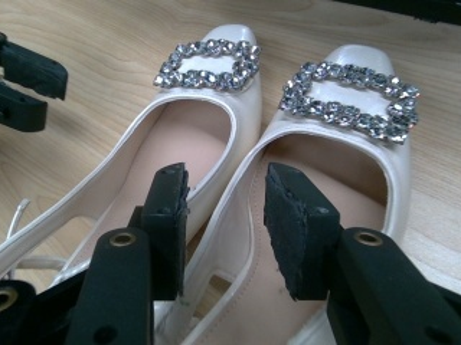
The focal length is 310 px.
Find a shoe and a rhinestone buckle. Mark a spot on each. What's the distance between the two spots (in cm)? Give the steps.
Shoe: pixel (249, 318), depth ≈ 15.9 cm
Rhinestone buckle: pixel (386, 127), depth ≈ 12.9 cm
Difference in the image plane ≈ 10.7 cm
Depth difference = 15.9 − 12.9 = 3.0 cm
Total distance = √(difference in the image plane² + depth difference²) = √(10.7² + 3.0²) = 11.1 cm
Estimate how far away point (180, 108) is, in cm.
19.7
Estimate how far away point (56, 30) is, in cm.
30.5
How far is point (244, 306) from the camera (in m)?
0.162
